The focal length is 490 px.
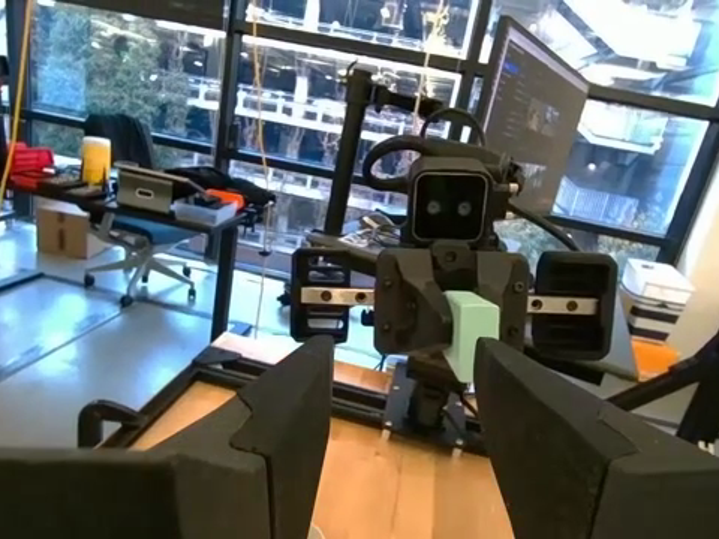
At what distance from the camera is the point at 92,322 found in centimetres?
259.0

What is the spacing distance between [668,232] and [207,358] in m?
3.52

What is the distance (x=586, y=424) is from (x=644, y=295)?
3571mm

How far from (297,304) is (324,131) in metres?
3.32

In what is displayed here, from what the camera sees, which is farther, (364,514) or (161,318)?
(161,318)

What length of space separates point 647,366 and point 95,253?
3566 millimetres

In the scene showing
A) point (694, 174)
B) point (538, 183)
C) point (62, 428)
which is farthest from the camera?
point (694, 174)

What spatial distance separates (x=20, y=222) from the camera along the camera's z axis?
12.123 ft

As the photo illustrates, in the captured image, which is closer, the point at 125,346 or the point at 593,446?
the point at 593,446

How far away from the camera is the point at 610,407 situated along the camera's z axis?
70 mm

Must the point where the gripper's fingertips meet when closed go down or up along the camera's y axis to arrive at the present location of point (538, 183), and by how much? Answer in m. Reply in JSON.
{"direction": "up", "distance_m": 0.236}

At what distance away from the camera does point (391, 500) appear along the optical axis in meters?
0.60

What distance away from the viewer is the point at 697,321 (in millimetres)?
3050

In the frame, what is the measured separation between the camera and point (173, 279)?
328.6cm

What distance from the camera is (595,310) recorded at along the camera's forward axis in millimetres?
289

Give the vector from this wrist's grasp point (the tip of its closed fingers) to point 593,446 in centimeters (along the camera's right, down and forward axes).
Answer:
(1.9, 0.2, -5.0)

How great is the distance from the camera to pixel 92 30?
135.41 inches

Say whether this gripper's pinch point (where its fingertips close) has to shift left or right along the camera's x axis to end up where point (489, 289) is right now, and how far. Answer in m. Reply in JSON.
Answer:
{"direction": "right", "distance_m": 0.056}

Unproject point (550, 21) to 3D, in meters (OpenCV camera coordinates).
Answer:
(1.240, -1.611, 3.133)

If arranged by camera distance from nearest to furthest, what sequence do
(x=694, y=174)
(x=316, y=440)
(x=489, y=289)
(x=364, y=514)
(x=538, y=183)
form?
(x=316, y=440)
(x=489, y=289)
(x=364, y=514)
(x=538, y=183)
(x=694, y=174)

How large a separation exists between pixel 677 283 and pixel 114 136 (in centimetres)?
360.0

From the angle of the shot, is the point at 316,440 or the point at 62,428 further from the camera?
the point at 62,428

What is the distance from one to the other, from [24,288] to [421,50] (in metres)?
2.89

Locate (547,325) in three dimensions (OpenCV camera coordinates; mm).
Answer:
(114, 34, 292)

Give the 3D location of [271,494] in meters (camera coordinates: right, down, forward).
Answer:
(-0.011, 0.028, 0.060)

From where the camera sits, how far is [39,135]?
3.63 meters

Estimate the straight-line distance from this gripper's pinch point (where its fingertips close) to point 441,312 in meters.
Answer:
0.13
